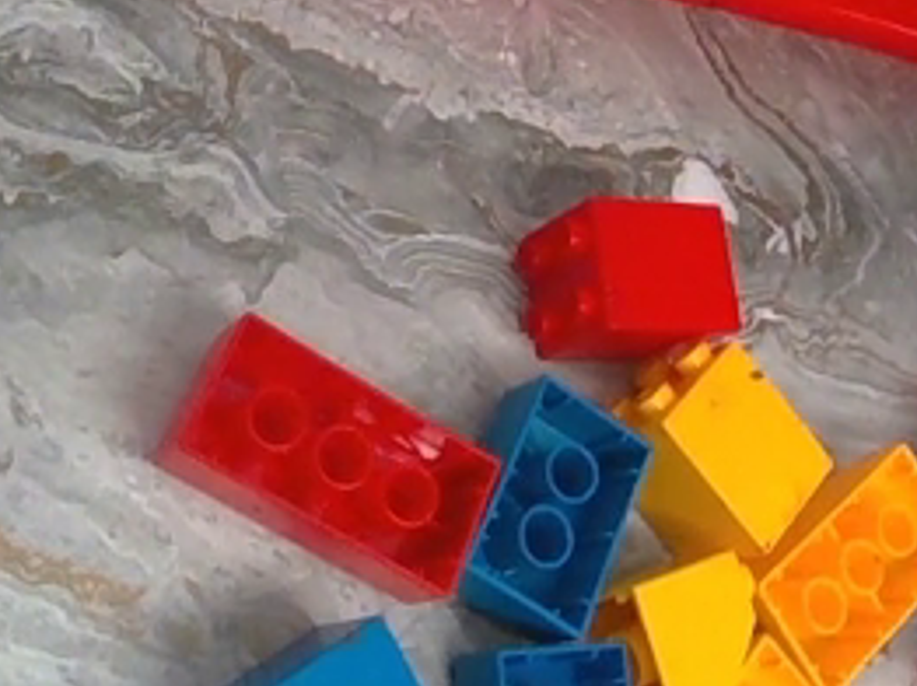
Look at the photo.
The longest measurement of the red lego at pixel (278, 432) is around 6.6 centimeters.
